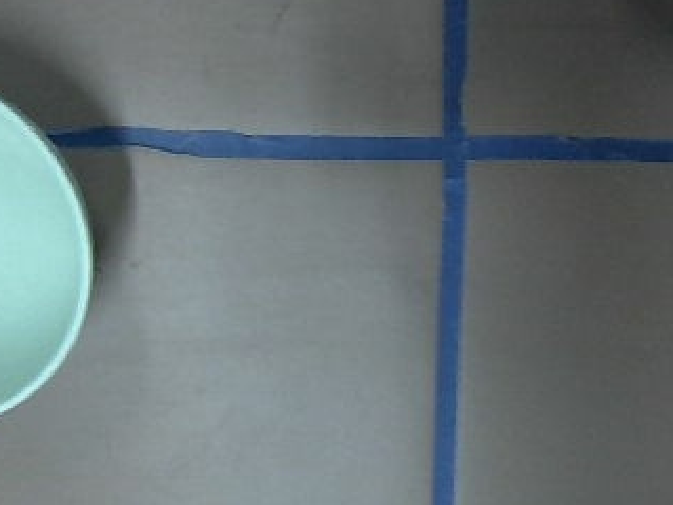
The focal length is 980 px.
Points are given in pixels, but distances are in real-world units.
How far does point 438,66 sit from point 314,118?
0.06 m

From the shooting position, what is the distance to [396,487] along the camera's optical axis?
17.28 inches

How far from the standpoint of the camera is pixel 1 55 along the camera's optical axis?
398mm

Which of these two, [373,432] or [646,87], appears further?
[373,432]

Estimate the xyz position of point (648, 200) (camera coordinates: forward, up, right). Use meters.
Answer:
(0.408, 0.022, 0.133)

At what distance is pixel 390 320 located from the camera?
421 mm

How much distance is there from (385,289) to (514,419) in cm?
8.4

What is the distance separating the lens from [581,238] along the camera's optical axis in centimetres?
41.3

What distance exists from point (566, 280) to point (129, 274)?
0.612ft

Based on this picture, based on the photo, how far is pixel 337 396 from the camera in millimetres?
429

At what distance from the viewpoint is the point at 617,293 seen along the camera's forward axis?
41.8cm

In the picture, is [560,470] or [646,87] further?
[560,470]

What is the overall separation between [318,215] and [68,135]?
0.10m

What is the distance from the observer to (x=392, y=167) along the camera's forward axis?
406 millimetres

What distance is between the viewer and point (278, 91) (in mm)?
400

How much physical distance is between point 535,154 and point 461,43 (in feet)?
0.18

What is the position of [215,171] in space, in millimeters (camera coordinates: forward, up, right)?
(408, 33, -49)

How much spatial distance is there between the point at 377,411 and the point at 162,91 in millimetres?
164

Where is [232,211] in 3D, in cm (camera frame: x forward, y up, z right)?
(41.1, 1.7, -4.3)

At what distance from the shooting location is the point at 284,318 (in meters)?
0.42

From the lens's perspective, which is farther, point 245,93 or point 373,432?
point 373,432
